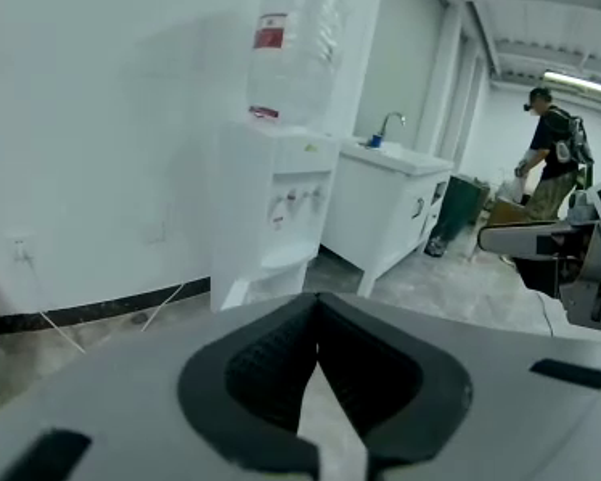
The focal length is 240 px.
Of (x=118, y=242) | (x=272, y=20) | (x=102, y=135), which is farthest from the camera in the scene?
(x=118, y=242)

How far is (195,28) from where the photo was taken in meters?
0.57

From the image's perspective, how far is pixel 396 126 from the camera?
1.95 meters

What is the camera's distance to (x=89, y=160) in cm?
60.4

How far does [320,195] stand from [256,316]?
740 millimetres

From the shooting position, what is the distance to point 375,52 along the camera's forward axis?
4.302 feet

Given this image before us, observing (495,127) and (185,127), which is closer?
(185,127)

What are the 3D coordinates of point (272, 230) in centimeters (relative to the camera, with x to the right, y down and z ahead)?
(-8.6, -2.8, 75.0)

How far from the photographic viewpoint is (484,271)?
6.160ft

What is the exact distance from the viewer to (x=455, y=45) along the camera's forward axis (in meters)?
1.84

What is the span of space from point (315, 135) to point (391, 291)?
118.1cm

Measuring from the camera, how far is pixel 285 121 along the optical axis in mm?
649

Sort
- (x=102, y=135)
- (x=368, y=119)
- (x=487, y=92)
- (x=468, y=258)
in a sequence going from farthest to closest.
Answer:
(x=487, y=92), (x=468, y=258), (x=368, y=119), (x=102, y=135)

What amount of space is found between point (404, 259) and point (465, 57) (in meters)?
3.22

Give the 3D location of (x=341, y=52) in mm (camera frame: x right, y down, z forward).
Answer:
(126, -580, 599)

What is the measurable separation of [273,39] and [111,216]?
79.2cm

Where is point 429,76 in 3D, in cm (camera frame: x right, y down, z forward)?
(146.8, -176.6, 207.0)

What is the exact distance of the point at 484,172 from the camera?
4.16 meters

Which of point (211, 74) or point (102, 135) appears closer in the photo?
point (102, 135)

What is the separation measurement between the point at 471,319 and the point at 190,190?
1714mm

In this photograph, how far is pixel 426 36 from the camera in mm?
1666

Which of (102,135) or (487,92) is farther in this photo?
(487,92)

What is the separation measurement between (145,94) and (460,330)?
2.959 ft
